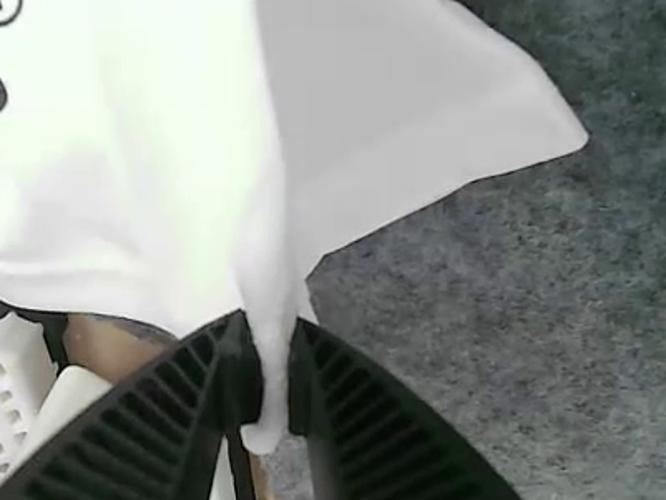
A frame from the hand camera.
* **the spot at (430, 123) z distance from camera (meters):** 0.149
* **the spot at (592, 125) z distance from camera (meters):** 0.161
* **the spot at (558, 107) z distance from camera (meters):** 0.148
